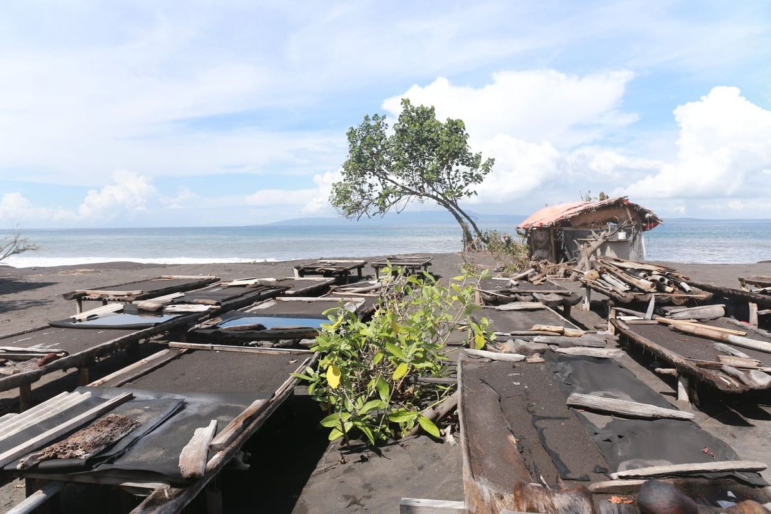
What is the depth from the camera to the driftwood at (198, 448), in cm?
297.9
